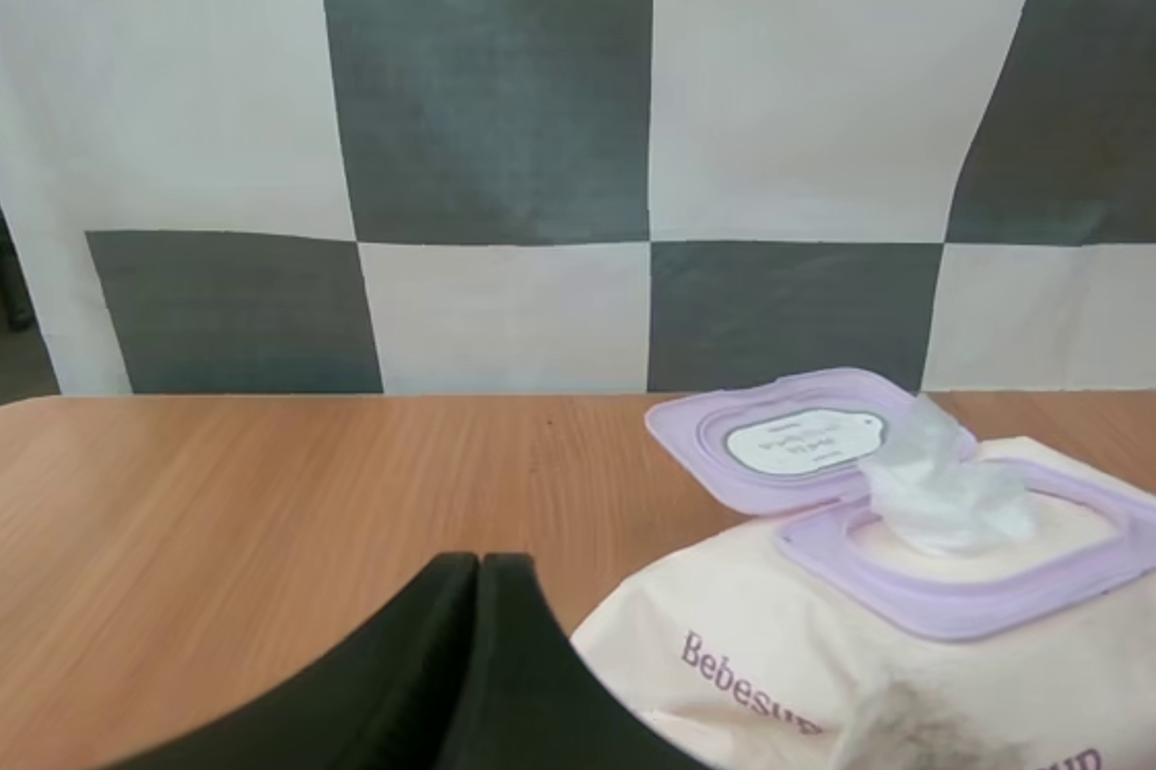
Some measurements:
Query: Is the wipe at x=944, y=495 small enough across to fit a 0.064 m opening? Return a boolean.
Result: true
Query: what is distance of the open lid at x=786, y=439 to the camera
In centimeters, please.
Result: The camera is 28.2 cm from the open lid at x=786, y=439.
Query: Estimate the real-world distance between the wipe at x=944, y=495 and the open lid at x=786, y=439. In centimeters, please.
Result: That's roughly 6.8 cm.
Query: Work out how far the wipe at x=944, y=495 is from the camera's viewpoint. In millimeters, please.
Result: I'd estimate 221 mm.
